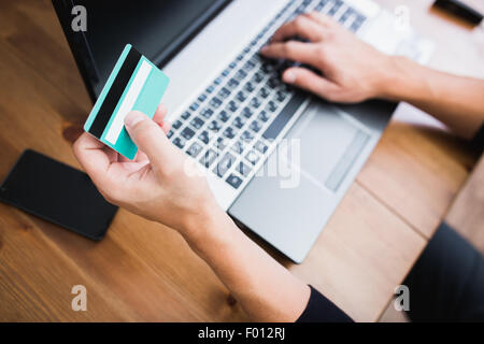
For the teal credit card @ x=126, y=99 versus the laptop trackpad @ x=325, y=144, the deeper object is the laptop trackpad.
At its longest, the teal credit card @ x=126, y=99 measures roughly 8.3 centimetres.
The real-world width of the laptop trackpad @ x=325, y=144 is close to 9.1 centimetres.
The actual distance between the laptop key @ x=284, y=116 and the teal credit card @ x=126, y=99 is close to 20.9 centimetres.
